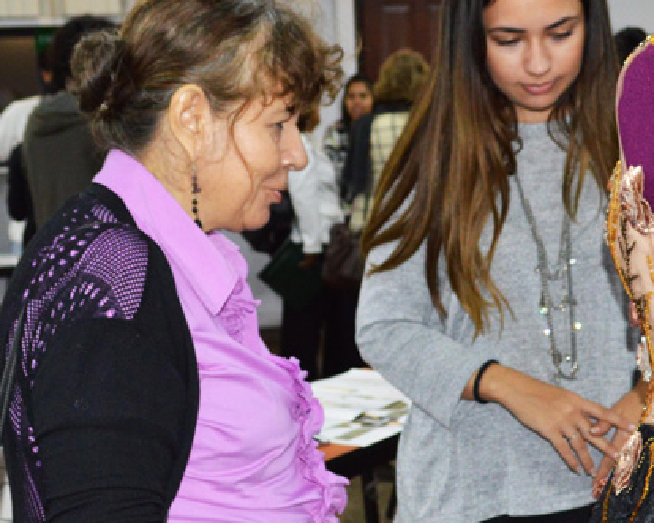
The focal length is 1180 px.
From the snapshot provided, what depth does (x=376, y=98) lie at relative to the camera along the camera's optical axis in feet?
16.6

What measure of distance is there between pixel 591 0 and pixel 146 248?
0.85 m

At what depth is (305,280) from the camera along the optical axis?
4.90 m

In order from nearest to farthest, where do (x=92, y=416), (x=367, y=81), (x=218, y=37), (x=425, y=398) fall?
(x=92, y=416) → (x=218, y=37) → (x=425, y=398) → (x=367, y=81)

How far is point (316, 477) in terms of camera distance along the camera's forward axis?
118 centimetres

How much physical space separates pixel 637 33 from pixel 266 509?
3798mm

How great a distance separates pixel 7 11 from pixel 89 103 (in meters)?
6.97

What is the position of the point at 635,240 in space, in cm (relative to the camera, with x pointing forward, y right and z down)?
(118, 30, -2)

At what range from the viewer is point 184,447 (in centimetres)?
98

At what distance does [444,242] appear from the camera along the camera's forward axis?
5.19ft

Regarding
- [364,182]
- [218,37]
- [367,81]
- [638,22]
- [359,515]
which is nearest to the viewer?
[218,37]

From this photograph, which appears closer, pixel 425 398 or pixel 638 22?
pixel 425 398

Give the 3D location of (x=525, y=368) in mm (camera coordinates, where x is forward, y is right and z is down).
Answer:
(1583, 263, 144)

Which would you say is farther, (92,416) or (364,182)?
(364,182)

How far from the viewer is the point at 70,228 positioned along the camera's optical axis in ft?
3.34

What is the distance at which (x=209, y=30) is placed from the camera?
3.56 ft

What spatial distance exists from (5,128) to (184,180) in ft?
19.1

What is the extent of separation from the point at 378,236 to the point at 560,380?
313mm

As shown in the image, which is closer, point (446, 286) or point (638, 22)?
point (446, 286)

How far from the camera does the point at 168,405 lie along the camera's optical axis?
0.94 metres

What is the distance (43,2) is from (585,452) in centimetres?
701

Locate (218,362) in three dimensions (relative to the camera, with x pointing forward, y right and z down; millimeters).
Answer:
(1035, -95, 89)

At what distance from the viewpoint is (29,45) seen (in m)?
7.89
